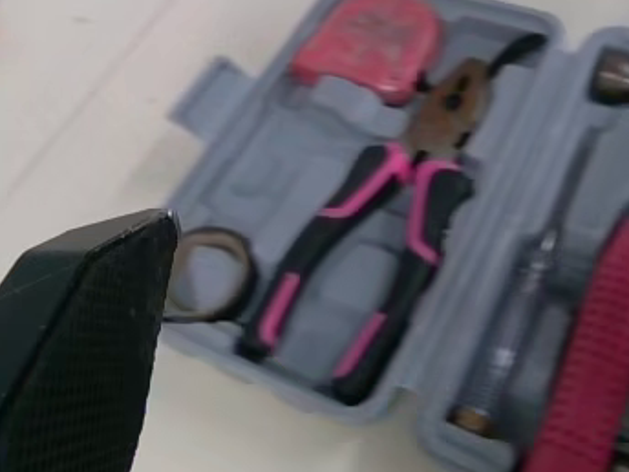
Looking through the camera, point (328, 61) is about 32.8 cm away.
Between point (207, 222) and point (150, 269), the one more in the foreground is point (150, 269).
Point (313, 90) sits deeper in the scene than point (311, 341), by 5.9 cm.
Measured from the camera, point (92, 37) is 40.8 cm away.
